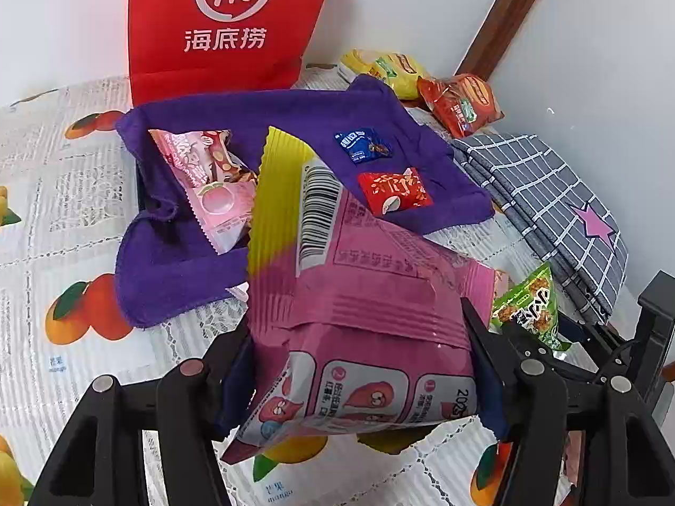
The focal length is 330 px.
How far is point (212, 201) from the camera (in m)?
0.21
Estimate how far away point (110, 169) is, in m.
0.24
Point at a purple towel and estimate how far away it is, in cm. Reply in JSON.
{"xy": [272, 116], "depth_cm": 35.1}
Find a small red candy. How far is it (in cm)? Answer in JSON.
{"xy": [393, 190], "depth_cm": 31.8}
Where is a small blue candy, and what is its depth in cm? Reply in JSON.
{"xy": [363, 145], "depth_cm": 36.0}
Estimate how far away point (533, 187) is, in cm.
42.7
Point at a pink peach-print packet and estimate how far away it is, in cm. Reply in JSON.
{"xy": [213, 178], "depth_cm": 23.5}
